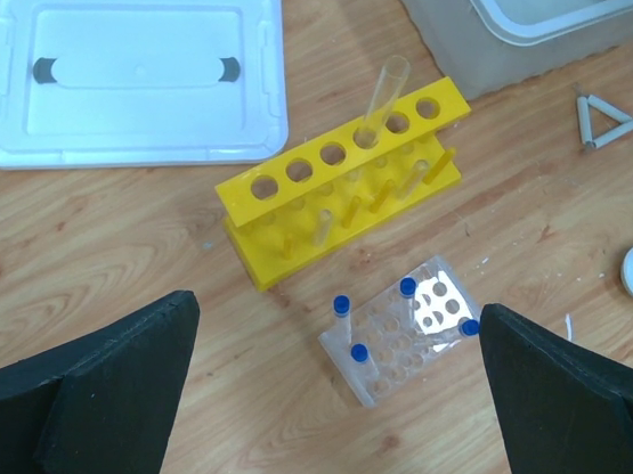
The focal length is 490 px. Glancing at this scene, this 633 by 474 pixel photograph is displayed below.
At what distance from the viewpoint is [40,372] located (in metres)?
0.087

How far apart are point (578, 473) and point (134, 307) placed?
0.423 meters

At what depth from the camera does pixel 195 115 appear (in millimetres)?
502

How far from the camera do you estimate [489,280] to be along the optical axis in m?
0.482

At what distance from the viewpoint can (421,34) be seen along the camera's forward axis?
0.548 meters

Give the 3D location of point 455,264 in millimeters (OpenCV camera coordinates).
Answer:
(139, 28, 485)

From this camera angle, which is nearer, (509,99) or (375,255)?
(375,255)

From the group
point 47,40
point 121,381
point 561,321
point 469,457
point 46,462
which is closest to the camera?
point 46,462

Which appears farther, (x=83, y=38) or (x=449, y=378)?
(x=83, y=38)

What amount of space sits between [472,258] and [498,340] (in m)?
0.375

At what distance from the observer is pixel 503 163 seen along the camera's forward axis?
0.519 m

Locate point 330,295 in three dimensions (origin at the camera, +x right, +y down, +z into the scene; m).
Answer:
(0.014, 0.056, 0.466)

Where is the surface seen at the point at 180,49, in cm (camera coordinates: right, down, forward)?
(-14.1, -19.5, 52.1)

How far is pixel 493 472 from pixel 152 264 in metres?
0.365

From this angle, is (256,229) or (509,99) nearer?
(256,229)

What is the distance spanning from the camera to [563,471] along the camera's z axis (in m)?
0.090

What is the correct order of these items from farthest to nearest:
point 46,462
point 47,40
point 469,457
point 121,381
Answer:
point 47,40, point 469,457, point 121,381, point 46,462

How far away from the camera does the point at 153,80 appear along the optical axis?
509 mm

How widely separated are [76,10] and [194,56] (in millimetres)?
131

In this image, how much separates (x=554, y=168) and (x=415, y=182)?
7.44 inches

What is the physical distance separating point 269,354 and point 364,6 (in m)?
0.397

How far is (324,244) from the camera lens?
465 mm

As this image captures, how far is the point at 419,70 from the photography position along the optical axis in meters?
0.541
